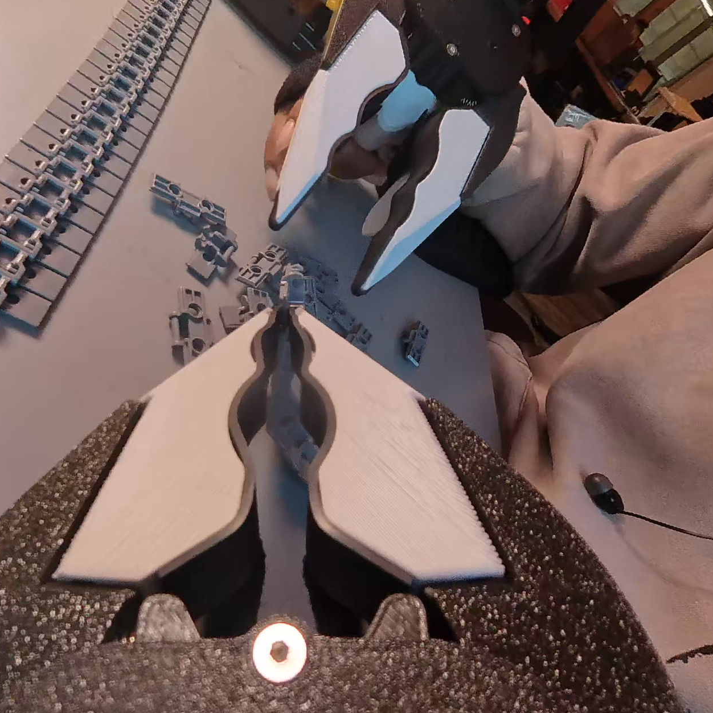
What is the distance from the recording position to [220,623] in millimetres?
140

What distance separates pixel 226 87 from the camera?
28.1 centimetres

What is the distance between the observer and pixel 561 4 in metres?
3.422

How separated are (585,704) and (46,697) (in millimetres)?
59

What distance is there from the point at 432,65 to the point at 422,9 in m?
0.022

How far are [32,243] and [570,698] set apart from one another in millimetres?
179

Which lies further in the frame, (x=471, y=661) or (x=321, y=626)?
(x=321, y=626)

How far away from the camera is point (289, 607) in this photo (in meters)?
0.161

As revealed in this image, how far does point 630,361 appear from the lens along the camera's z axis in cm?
30.7

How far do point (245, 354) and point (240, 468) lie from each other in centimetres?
3.7

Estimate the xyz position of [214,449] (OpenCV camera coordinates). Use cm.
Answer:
(-2.7, 1.7, 8.1)

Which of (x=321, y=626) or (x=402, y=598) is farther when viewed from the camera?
(x=321, y=626)

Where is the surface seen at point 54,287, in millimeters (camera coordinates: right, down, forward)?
(-106, -23, 146)

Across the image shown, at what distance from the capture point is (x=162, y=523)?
0.220 feet

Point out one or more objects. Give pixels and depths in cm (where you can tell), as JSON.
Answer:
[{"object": "loose links", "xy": [255, 271], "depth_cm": 21.6}, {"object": "short grey track chain", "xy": [294, 289]}]

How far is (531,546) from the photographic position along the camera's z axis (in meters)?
0.072

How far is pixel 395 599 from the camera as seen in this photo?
0.062 metres
